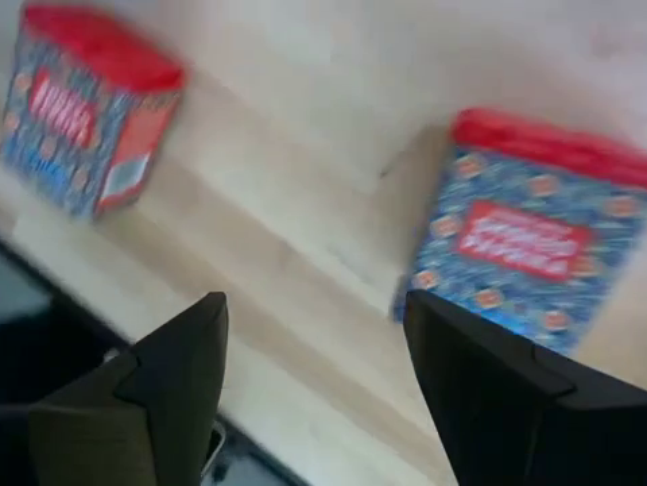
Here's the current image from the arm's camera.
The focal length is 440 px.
find the forward offset of the smoked paprika tin @ [551, 193] from the fingertips along the gripper's axis
(Unit: cm)
~3.6 cm
what in-plane offset gets the end effector aligned with the smoked paprika tin @ [551, 193] in the wrist cam view
(Unit: cm)
Right by 7.2 cm, up by 2.2 cm
